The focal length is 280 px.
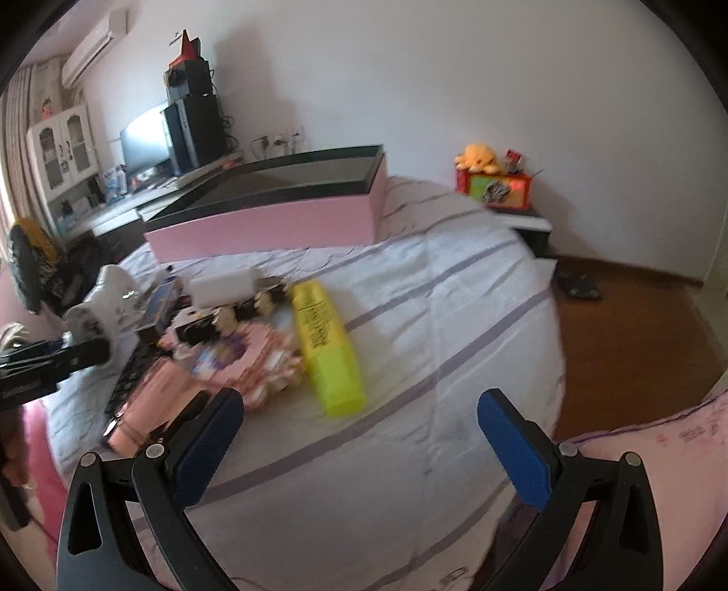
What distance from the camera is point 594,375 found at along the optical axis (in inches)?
31.40

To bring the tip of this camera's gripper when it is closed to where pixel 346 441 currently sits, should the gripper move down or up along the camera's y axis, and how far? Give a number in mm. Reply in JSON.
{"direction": "down", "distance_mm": 19}

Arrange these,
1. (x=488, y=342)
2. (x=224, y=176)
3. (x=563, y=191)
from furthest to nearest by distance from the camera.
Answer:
(x=563, y=191)
(x=224, y=176)
(x=488, y=342)

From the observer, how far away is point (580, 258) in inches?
50.43

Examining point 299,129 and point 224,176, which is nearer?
point 224,176

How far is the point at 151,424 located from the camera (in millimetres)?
86

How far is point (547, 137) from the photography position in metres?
0.93

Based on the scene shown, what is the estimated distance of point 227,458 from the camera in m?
0.10

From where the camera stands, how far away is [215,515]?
0.08 m

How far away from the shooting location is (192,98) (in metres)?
0.81

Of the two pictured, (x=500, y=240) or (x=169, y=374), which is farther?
(x=500, y=240)

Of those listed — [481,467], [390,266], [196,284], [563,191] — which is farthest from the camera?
[563,191]

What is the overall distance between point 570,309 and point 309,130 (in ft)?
5.03

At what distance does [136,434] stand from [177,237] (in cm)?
25.1

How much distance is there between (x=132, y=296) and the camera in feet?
0.69

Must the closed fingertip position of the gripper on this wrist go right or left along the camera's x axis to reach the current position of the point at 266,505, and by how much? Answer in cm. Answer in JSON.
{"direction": "left", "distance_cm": 3.8}

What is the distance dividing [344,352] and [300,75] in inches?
55.42

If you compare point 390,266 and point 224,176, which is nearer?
point 390,266

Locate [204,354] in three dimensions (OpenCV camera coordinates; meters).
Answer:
(-0.083, 0.023, 0.134)

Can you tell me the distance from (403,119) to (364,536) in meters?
1.38

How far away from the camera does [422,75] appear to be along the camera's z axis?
89.1 centimetres

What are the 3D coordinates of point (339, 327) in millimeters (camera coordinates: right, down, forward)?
(-10, 9, 150)

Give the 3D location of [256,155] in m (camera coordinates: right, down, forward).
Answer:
(-0.532, -0.814, 1.239)

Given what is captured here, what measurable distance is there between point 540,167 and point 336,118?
3.369 feet

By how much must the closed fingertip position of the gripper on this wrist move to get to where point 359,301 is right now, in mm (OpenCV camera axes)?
(0, -43, 52)

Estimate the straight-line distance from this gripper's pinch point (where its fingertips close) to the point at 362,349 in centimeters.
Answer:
2.6

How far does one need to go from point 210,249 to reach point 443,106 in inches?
48.49
